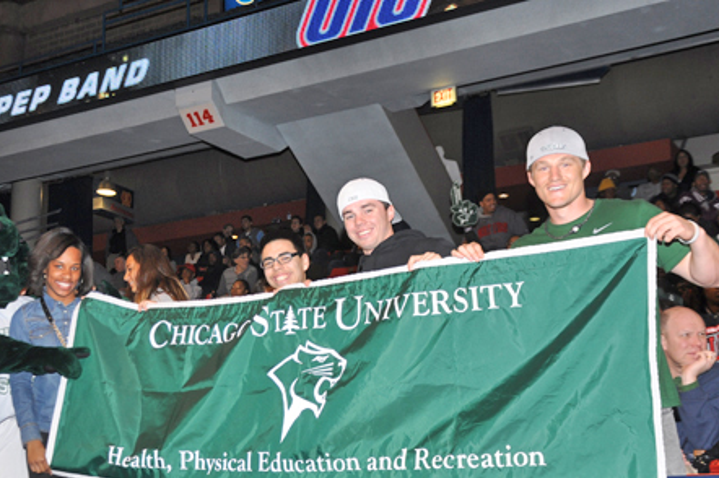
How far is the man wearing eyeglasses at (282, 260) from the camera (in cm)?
372.9
